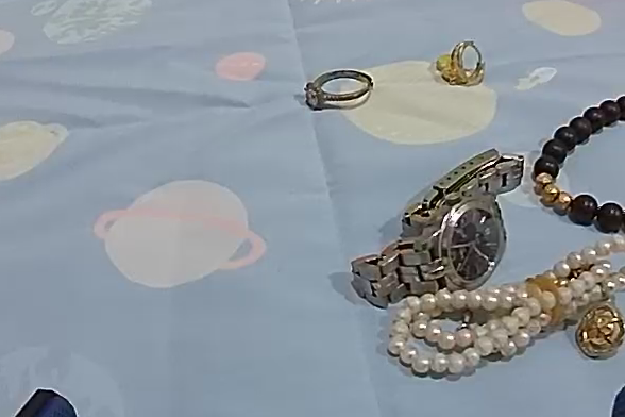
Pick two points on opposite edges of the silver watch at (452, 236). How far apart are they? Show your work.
Real size ≈ 2.9 cm
Edge pixels: (413, 198), (490, 273)
Size in the image = √((490 − 413)² + (273 − 198)²) = 107 px
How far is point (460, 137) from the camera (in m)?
0.208
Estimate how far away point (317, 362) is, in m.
0.152
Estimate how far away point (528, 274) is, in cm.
16.9
